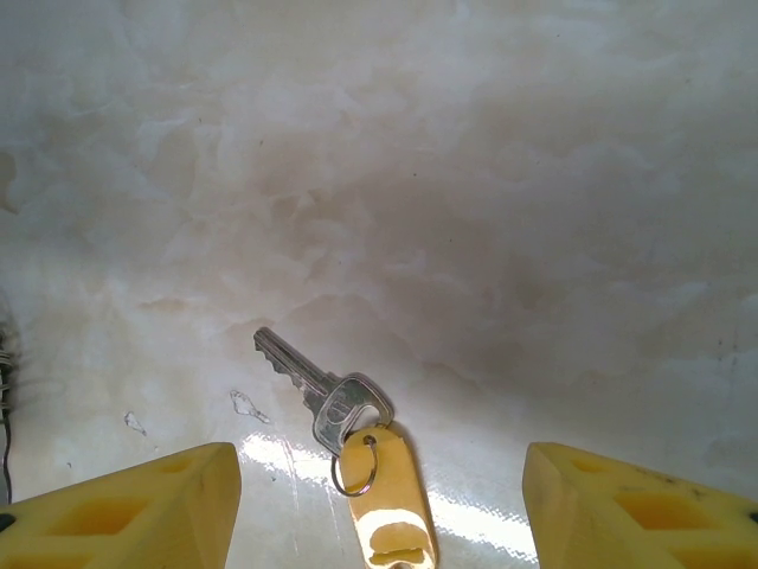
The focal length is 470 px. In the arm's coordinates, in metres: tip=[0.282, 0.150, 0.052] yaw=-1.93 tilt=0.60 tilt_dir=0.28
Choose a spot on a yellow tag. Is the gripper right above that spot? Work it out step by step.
Yellow tag: at (391, 516)
Going straight down, the gripper lands at: (437, 415)
Offset right in the image ≈ -0.013 m
Offset up in the image ≈ -0.030 m
Image right, in the arm's axes = (cos(yaw), sin(yaw)) = (cos(-1.93), sin(-1.93)) = (-0.352, -0.936)
Image up, in the arm's axes = (-sin(yaw), cos(yaw)) = (0.936, -0.352)
Move = offset right × image right + offset up × image up = -0.013 × (-0.352, -0.936) + (-0.030) × (0.936, -0.352) = (-0.024, 0.023) m
New position = tip + move = (0.282, 0.150) + (-0.024, 0.023) = (0.258, 0.173) m
Length of the move = √((-0.024)² + 0.023²) = 0.033 m
Lined up (within 0.02 m)? 0.033 ≥ 0.02, so no
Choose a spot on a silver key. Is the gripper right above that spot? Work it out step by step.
Silver key: at (335, 400)
Going straight down, the gripper lands at: (437, 415)
Offset right in the image ≈ -0.032 m
Offset up in the image ≈ 0.003 m
Image right, in the arm's axes = (cos(yaw), sin(yaw)) = (cos(-1.93), sin(-1.93)) = (-0.352, -0.936)
Image up, in the arm's axes = (-sin(yaw), cos(yaw)) = (0.936, -0.352)
Move = offset right × image right + offset up × image up = -0.032 × (-0.352, -0.936) + 0.003 × (0.936, -0.352) = (0.014, 0.029) m
New position = tip + move = (0.282, 0.150) + (0.014, 0.029) = (0.296, 0.179) m
Length of the move = √(0.014² + 0.029²) = 0.032 m
Lined up (within 0.02 m)? 0.032 ≥ 0.02, so no
